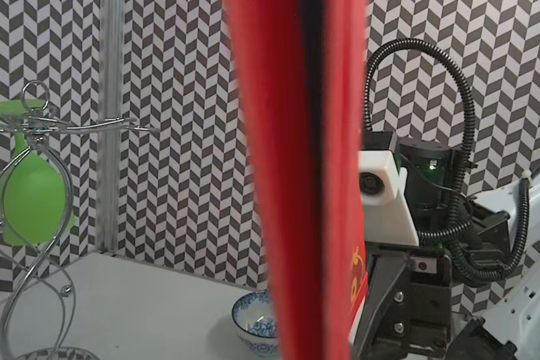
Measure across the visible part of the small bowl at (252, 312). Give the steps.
Actual size ≈ 9.5 cm
Opposite edges: (249, 293), (258, 355)
Size in the image = sqrt((258 - 249)^2 + (355 - 293)^2) = 63 px
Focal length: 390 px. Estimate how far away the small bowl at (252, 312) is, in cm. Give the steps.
Depth = focal length * actual size / size in the image = 390 * 9.5 / 63 = 58.8 cm
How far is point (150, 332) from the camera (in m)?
0.626
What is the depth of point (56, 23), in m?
0.714
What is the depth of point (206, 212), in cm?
86.2
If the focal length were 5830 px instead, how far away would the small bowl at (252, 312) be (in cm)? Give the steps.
Depth = focal length * actual size / size in the image = 5830 * 9.5 / 63 = 879.1 cm
